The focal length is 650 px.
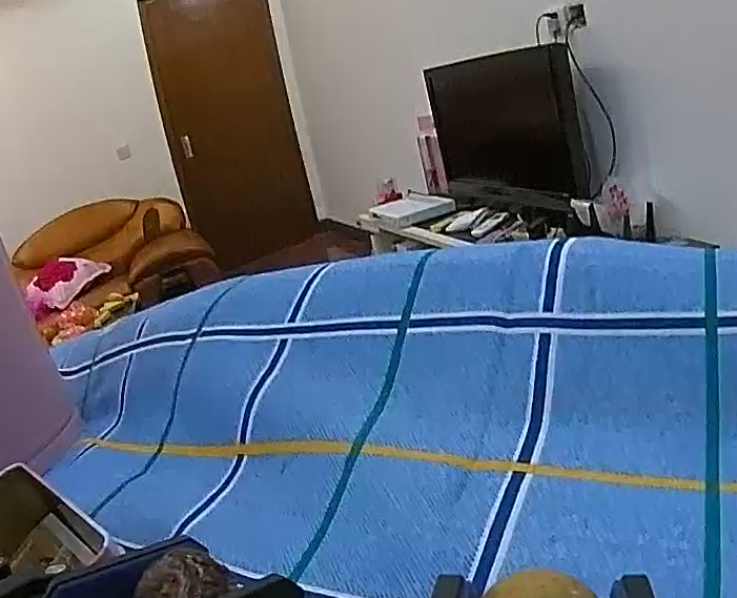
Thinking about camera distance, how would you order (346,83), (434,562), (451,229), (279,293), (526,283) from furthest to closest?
1. (346,83)
2. (451,229)
3. (279,293)
4. (526,283)
5. (434,562)

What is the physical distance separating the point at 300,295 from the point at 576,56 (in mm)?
1593

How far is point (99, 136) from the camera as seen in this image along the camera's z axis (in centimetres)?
398.7

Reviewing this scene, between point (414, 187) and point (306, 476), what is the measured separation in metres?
2.783

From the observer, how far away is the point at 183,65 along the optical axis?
4074 millimetres

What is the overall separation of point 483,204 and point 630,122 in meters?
0.658

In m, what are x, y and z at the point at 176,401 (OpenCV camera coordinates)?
(-0.124, 0.059, 0.396)

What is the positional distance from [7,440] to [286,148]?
421.9cm

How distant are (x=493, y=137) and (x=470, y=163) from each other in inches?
7.73

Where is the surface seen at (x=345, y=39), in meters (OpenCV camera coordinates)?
(-0.187, -1.372, 3.239)

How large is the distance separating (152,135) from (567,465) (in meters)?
4.346

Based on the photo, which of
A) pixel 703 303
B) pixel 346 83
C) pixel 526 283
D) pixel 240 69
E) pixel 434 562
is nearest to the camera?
pixel 434 562

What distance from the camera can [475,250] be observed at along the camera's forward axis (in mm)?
349

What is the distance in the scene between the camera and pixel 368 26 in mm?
2927

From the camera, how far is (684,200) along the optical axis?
1.477 m

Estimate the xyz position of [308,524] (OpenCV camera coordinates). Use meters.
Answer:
(-0.028, 0.094, 0.263)

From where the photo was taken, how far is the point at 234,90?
13.899ft

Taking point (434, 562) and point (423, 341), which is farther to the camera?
point (423, 341)

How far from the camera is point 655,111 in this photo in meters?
1.479

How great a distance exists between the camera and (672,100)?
1.413 meters

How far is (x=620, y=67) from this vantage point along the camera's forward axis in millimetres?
1547

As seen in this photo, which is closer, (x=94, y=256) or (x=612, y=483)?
(x=612, y=483)

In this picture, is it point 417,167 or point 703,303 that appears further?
point 417,167
